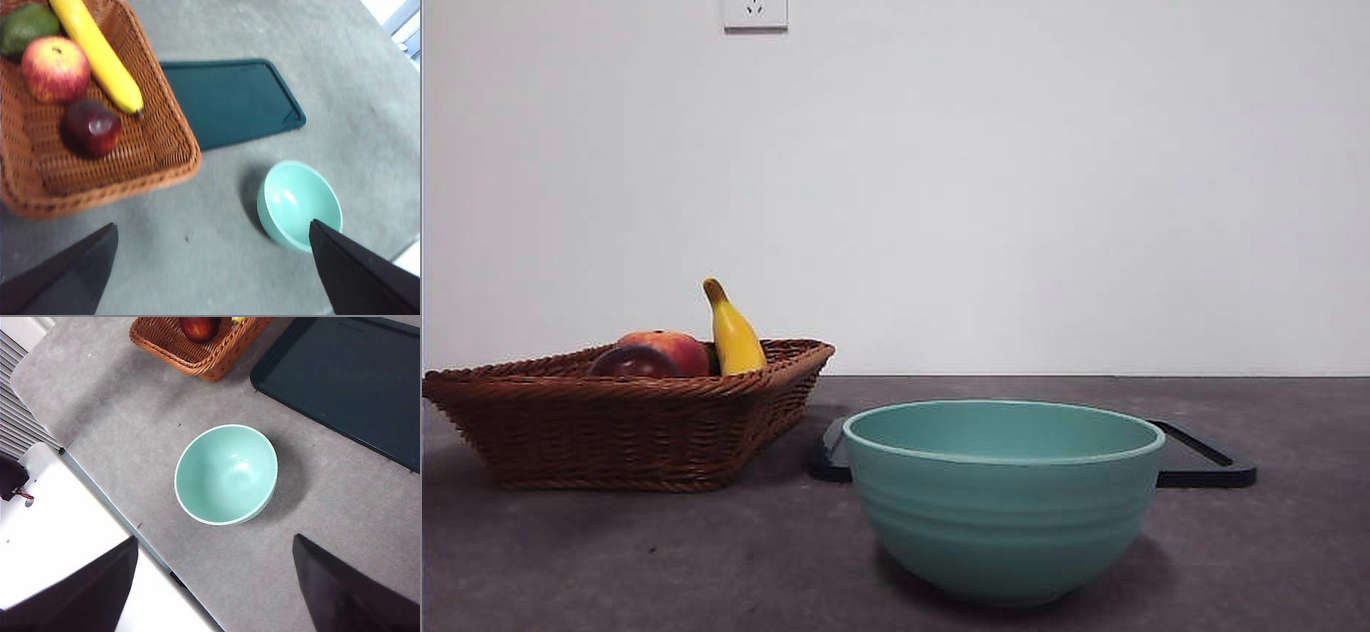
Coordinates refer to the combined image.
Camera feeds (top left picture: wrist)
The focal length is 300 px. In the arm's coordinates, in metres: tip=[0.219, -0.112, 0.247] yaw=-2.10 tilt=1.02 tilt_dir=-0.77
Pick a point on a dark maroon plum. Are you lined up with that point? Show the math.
Dark maroon plum: pixel (90, 127)
Where the gripper would land if it went straight down: (133, 314)
Offset right in the picture ~ -0.079 m
Offset up in the picture ~ 0.154 m
Picture right, in the arm's axes = (cos(yaw), sin(yaw)) = (cos(-2.10), sin(-2.10)) = (-0.505, -0.863)
Picture up, in the arm's axes = (-sin(yaw), cos(yaw)) = (0.863, -0.505)
Move = offset right * picture right + offset up * picture up = -0.079 * (-0.505, -0.863) + 0.154 * (0.863, -0.505) = (0.173, -0.010) m
Target = tip + move = (0.219, -0.112) + (0.173, -0.010) = (0.392, -0.122) m
Distance to move = sqrt(0.173**2 + (-0.010)**2) = 0.173 m
Lined up (within 0.02 m)? 0.173 >= 0.02, so no
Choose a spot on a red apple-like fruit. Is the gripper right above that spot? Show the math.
Red apple-like fruit: pixel (56, 68)
Where the gripper would land if it went straight down: (133, 314)
Offset right in the picture ~ -0.125 m
Offset up in the picture ~ 0.210 m
Picture right, in the arm's axes = (cos(yaw), sin(yaw)) = (cos(-2.10), sin(-2.10)) = (-0.505, -0.863)
Picture up, in the arm's axes = (-sin(yaw), cos(yaw)) = (0.863, -0.505)
Move = offset right * picture right + offset up * picture up = -0.125 * (-0.505, -0.863) + 0.210 * (0.863, -0.505) = (0.244, 0.002) m
Target = tip + move = (0.219, -0.112) + (0.244, 0.002) = (0.463, -0.110) m
Distance to move = sqrt(0.244**2 + 0.002**2) = 0.244 m
Lined up (within 0.02 m)? 0.244 >= 0.02, so no
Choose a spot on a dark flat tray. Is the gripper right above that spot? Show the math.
Dark flat tray: pixel (230, 101)
Where the gripper would land if it went straight down: (133, 314)
Offset right in the picture ~ 0.109 m
Offset up in the picture ~ 0.323 m
Picture right, in the arm's axes = (cos(yaw), sin(yaw)) = (cos(-2.10), sin(-2.10)) = (-0.505, -0.863)
Picture up, in the arm's axes = (-sin(yaw), cos(yaw)) = (0.863, -0.505)
Move = offset right * picture right + offset up * picture up = 0.109 * (-0.505, -0.863) + 0.323 * (0.863, -0.505) = (0.224, -0.257) m
Target = tip + move = (0.219, -0.112) + (0.224, -0.257) = (0.443, -0.369) m
Distance to move = sqrt(0.224**2 + (-0.257)**2) = 0.341 m
Lined up (within 0.02 m)? 0.341 >= 0.02, so no
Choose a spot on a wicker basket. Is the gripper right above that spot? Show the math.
Wicker basket: pixel (163, 148)
Where the gripper would land if it went straight down: (133, 314)
Offset right in the picture ~ 0.004 m
Offset up in the picture ~ 0.182 m
Picture right, in the arm's axes = (cos(yaw), sin(yaw)) = (cos(-2.10), sin(-2.10)) = (-0.505, -0.863)
Picture up, in the arm's axes = (-sin(yaw), cos(yaw)) = (0.863, -0.505)
Move = offset right * picture right + offset up * picture up = 0.004 * (-0.505, -0.863) + 0.182 * (0.863, -0.505) = (0.155, -0.095) m
Target = tip + move = (0.219, -0.112) + (0.155, -0.095) = (0.374, -0.207) m
Distance to move = sqrt(0.155**2 + (-0.095)**2) = 0.182 m
Lined up (within 0.02 m)? 0.182 >= 0.02, so no
